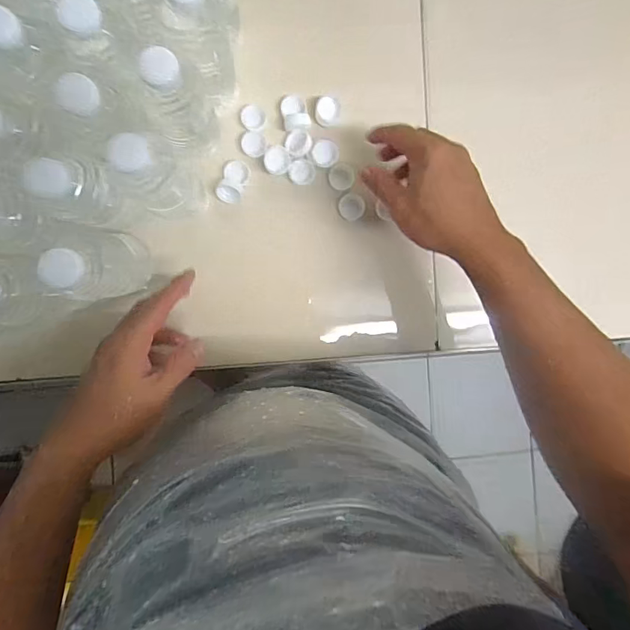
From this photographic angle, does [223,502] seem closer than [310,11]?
Yes

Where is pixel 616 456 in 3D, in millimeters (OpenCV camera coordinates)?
(186, 84, 297)

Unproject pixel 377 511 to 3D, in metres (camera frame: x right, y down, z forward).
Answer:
(0.033, 0.103, 0.258)

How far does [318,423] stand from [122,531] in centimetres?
13.0

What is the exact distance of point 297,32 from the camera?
45.9 centimetres

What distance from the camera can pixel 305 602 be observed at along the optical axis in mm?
213

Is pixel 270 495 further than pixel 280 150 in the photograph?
No

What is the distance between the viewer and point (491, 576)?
25.4cm

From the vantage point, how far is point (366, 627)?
20.3 cm

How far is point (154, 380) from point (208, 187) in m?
0.207

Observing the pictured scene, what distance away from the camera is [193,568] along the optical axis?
0.762 ft

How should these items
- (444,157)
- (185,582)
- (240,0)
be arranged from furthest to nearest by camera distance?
(240,0) → (444,157) → (185,582)

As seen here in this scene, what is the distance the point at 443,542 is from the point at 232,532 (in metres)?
0.113

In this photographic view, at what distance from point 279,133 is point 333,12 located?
0.150 meters

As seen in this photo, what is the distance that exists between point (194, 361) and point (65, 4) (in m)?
0.282

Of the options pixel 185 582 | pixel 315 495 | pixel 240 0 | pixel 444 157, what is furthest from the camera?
pixel 240 0

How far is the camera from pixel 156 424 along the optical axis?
0.364 m

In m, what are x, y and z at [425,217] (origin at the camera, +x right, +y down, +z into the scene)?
(0.087, -0.080, 0.351)

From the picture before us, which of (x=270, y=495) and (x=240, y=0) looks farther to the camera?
(x=240, y=0)

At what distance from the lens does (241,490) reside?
262mm

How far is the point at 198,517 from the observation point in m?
0.255

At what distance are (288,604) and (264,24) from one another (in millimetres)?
506

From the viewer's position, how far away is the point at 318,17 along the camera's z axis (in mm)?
457
